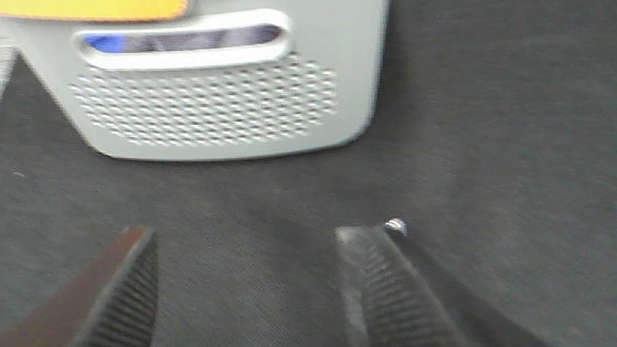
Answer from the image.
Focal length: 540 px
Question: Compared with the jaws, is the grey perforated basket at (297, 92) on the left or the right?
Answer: right

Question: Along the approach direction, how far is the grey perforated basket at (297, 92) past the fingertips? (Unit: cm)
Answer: 23.0

